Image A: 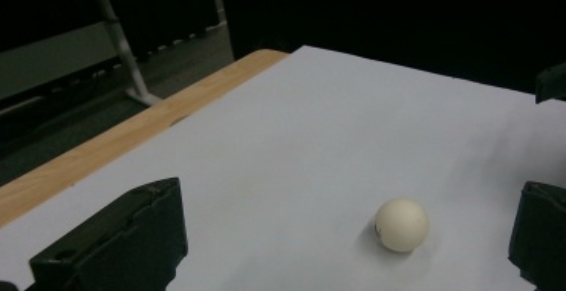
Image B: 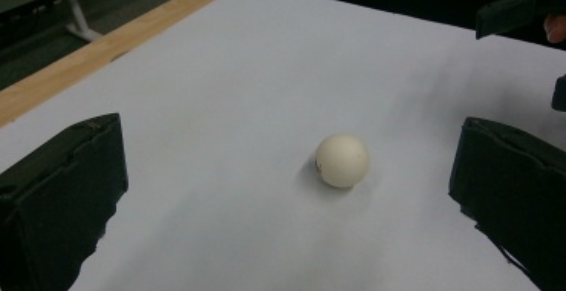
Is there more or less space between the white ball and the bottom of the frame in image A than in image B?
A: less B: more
A
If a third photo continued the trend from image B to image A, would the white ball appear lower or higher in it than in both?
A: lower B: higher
A
